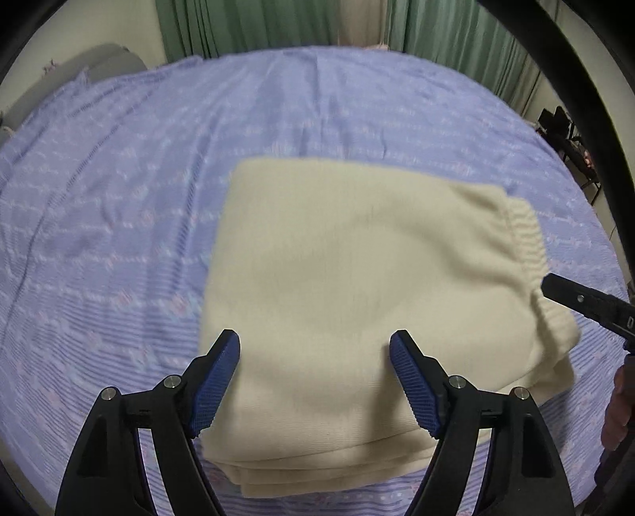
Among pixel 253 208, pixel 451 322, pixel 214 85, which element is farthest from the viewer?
pixel 214 85

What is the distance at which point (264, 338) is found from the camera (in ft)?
0.412

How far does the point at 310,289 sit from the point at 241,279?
0.137 feet

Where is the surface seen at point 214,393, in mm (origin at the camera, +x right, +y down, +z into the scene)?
(-37, 47, 79)

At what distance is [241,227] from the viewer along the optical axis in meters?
0.159

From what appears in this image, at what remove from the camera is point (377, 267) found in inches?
5.74

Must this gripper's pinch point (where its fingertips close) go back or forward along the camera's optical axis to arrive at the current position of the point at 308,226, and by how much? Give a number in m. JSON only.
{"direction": "forward", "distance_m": 0.024}

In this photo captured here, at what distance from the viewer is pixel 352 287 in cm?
14.1

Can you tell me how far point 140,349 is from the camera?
0.165 meters

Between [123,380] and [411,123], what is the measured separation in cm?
47.9

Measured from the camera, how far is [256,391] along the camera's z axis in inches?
4.48

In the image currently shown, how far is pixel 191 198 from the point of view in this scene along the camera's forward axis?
0.759 feet

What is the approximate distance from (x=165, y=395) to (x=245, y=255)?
0.100 meters

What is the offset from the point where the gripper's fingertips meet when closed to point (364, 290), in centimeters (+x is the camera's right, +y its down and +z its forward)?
(3.0, -2.2, 0.9)

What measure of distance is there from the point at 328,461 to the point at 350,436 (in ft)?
0.067

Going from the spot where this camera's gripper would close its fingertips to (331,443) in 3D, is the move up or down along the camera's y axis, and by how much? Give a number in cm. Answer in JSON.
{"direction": "down", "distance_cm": 5.4}

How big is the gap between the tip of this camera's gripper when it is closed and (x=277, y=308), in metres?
0.024

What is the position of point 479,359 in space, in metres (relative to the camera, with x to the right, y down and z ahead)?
(0.106, 0.057, 0.121)

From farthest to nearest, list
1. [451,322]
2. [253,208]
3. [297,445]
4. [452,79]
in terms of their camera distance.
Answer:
1. [452,79]
2. [253,208]
3. [451,322]
4. [297,445]

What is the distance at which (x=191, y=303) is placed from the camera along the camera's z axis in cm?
18.4

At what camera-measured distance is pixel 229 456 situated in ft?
0.322

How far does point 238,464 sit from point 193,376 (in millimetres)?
75

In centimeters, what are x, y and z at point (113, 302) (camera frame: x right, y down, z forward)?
(-20.2, 3.4, 18.5)

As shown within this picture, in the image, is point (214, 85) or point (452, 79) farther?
point (452, 79)

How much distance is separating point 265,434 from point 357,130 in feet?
1.089

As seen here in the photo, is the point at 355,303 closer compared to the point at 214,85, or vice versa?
the point at 355,303

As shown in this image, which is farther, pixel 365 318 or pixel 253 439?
pixel 365 318
